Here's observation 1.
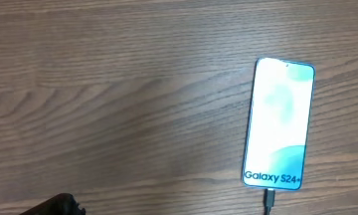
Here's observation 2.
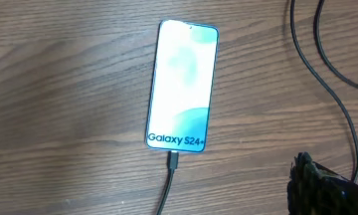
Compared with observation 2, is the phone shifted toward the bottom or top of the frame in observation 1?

bottom

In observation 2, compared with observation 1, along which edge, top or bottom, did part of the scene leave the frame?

top

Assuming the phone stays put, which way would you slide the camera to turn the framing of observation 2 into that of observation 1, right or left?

left

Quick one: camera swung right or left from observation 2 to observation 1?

left

